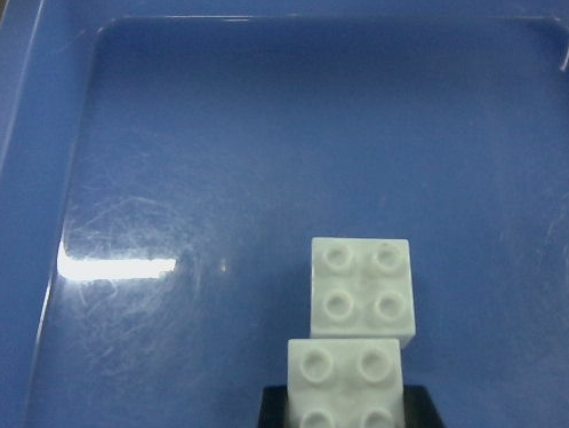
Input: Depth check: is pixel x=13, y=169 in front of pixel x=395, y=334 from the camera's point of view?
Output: no
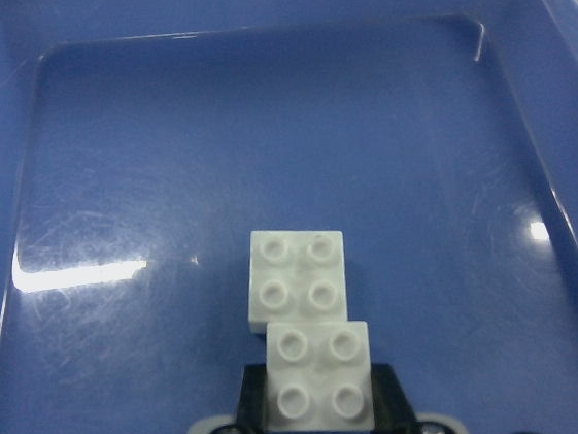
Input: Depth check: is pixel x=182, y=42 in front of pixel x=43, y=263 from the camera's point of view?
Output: no
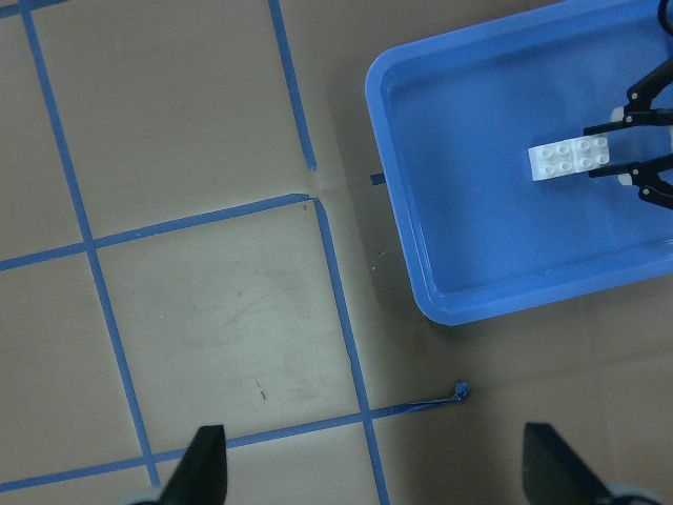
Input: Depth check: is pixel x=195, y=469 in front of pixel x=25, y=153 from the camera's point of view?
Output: yes
